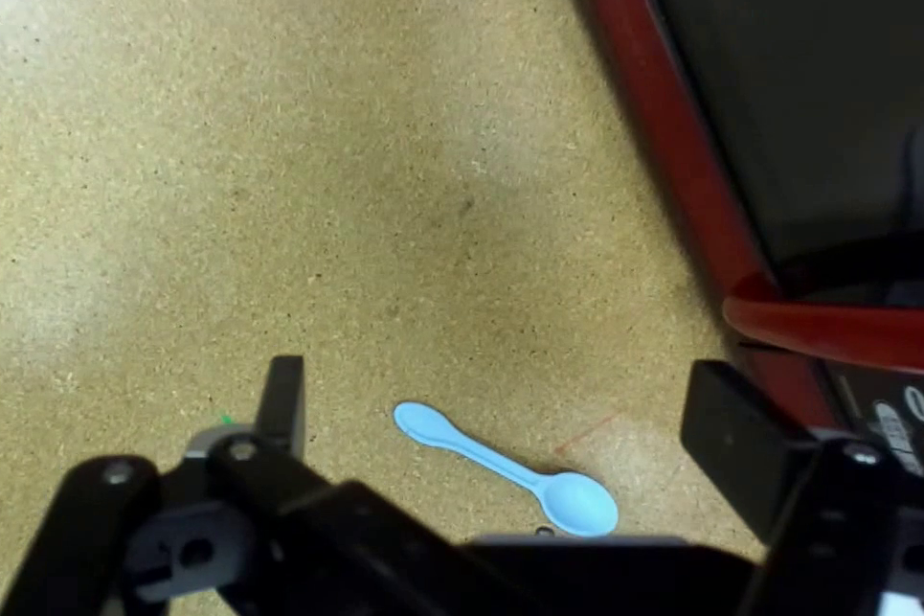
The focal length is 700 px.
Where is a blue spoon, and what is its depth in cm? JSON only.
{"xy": [579, 505], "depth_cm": 40.2}
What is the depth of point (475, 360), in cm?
39.7
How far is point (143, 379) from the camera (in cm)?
36.0
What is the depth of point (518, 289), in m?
0.402
